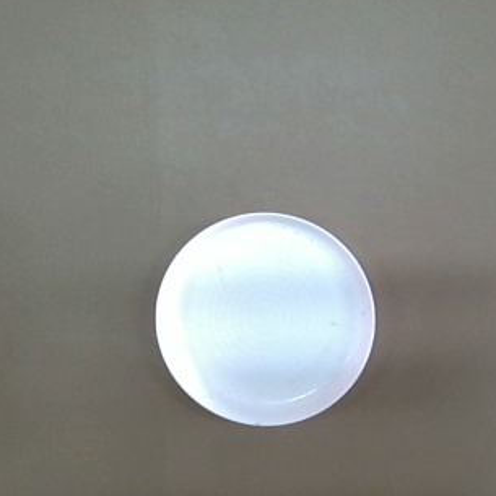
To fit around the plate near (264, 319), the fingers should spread 0.185 m.
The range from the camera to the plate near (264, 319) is 0.547 m.
